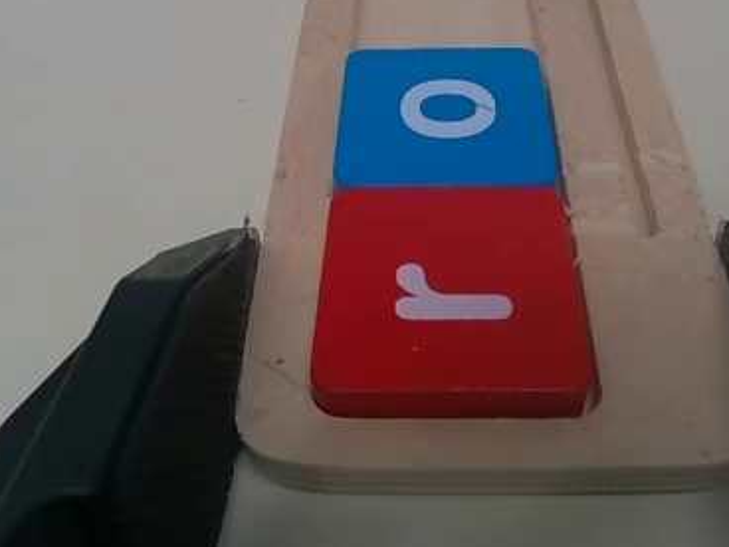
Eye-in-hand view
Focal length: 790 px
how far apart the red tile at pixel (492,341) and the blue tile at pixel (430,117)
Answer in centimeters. About 3.9 centimeters, straight-line.
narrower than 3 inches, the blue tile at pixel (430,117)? yes
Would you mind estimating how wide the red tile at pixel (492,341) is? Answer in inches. I'd say 1.2 inches.
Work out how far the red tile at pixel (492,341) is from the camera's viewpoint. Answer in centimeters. 8.9 centimeters or so.
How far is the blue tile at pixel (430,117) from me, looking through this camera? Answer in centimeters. The blue tile at pixel (430,117) sits about 11.6 centimeters away.
